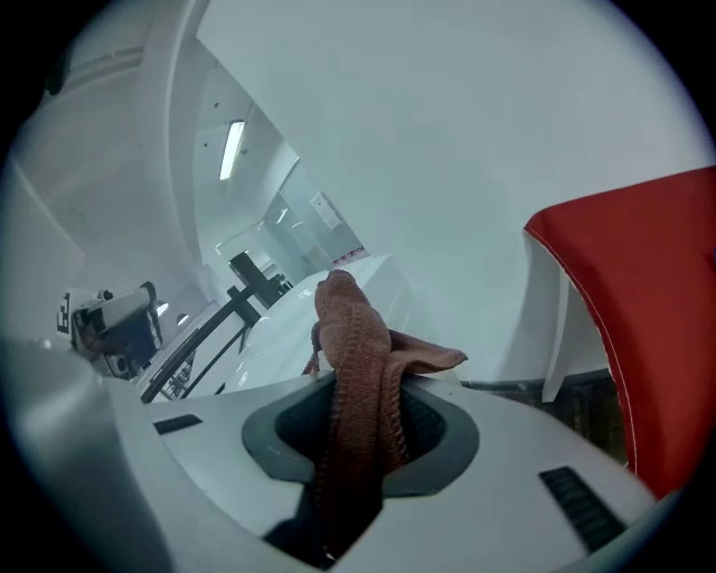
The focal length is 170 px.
The point at [285, 255] has a depth from the camera of 4.179 m.
The range from the camera to the point at [237, 229] is 3.343 m.
The Euclidean distance from the point at [237, 229] to the point at [298, 403] measures 4.606 m.
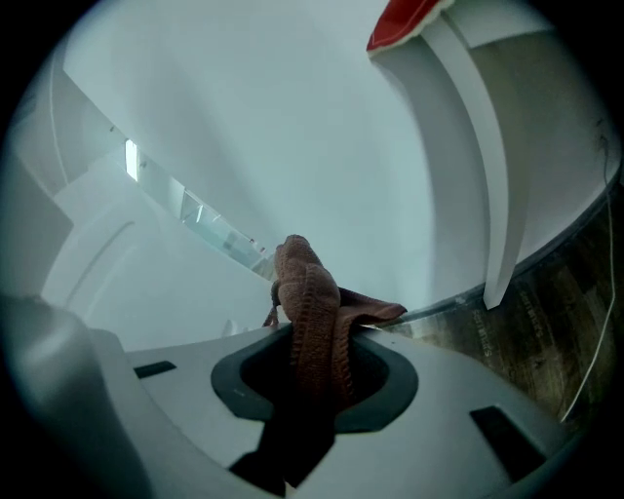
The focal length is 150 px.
The point at [270, 121] has a depth from the camera of 0.158 m.
The range from the camera to the point at [343, 275] is 0.372 m.
The Euclidean distance from the point at [343, 275] to the point at [368, 203] measures 0.202 m.
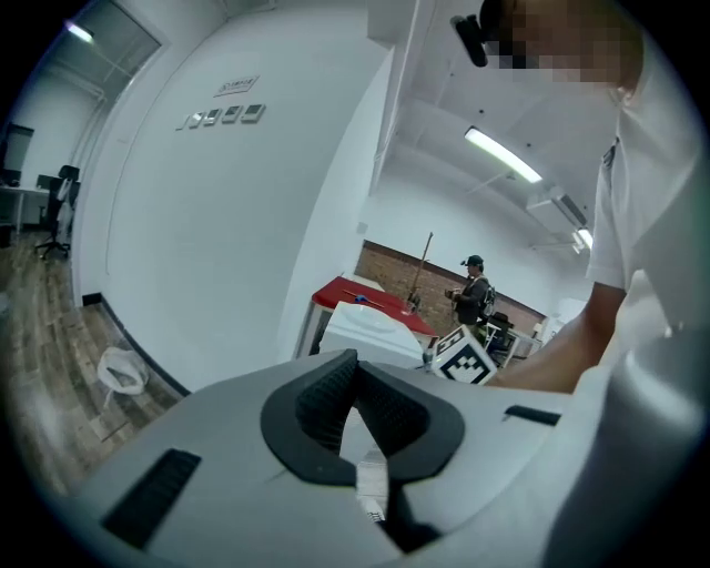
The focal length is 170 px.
The point at [286, 143] has a depth from the camera of 0.461 m.
The range from the camera to the point at [274, 179] is 0.476 m.
The Euclidean distance from the point at [408, 256] to the point at [274, 179] measures 2.860 m.
